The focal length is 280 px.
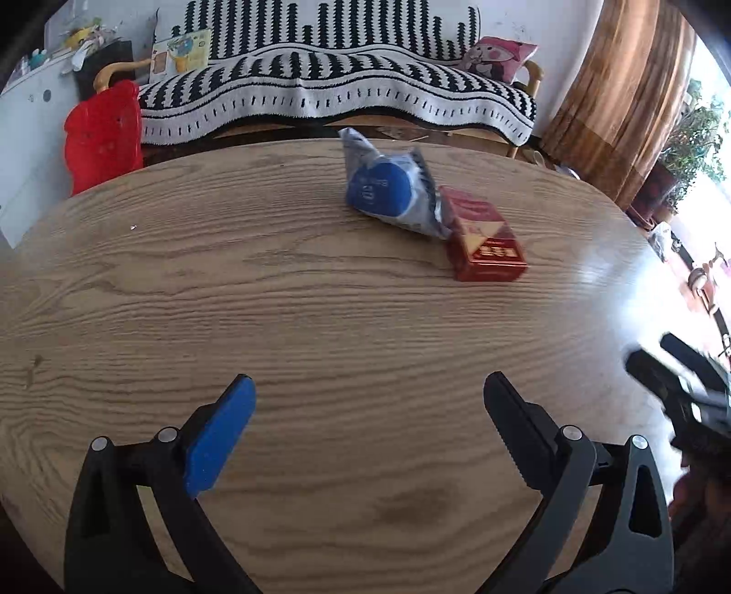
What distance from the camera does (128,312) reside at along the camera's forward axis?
0.490 feet

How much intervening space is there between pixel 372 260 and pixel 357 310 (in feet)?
0.144

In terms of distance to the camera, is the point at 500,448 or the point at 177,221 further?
the point at 177,221

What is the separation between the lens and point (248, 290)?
0.173m

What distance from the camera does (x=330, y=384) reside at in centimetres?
14.5

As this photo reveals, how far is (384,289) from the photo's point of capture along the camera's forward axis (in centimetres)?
18.6

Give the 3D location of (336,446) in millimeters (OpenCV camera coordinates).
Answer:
(-15, 75, 127)

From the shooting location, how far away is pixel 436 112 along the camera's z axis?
2.430 feet

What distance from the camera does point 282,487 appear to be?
110mm

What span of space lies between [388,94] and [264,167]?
2.154 ft

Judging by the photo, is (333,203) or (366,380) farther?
(333,203)

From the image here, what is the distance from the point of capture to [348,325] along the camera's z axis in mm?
168

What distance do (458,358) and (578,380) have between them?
10.4cm

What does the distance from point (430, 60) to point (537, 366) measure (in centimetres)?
139.9

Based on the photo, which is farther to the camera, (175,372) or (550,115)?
(550,115)

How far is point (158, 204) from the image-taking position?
21.7cm

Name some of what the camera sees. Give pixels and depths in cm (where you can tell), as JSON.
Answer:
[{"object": "sofa", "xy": [320, 92], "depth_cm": 63.9}, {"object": "red carton", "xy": [484, 238], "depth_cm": 19.4}, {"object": "round wooden table", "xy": [274, 297], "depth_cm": 17.3}, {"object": "red plastic stool", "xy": [103, 133]}]

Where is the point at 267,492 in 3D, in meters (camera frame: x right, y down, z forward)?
(-0.049, 0.096, 0.107)
